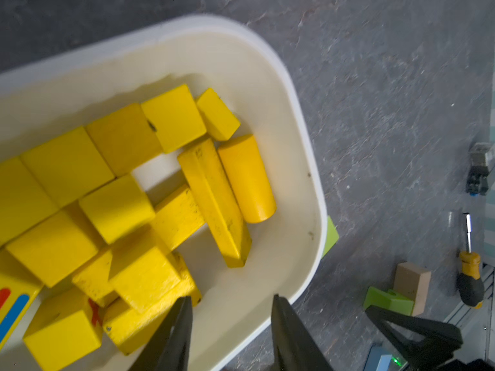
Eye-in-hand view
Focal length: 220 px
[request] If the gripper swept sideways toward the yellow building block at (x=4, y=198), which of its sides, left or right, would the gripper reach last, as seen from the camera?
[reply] left
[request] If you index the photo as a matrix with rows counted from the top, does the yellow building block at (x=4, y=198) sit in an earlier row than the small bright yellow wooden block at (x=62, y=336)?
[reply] yes
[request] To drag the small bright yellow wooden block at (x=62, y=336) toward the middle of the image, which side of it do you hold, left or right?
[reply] right
